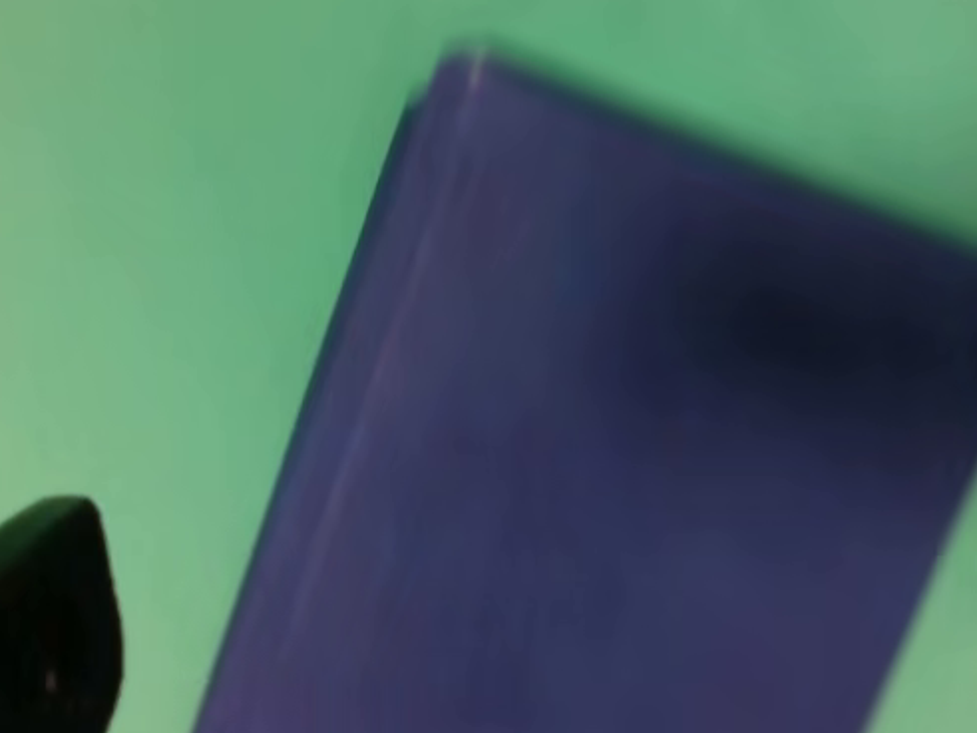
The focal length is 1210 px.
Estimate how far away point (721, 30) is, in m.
0.29
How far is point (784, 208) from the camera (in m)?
0.29
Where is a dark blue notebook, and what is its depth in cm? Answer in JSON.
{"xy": [655, 449], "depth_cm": 29.7}
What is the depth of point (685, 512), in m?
0.30
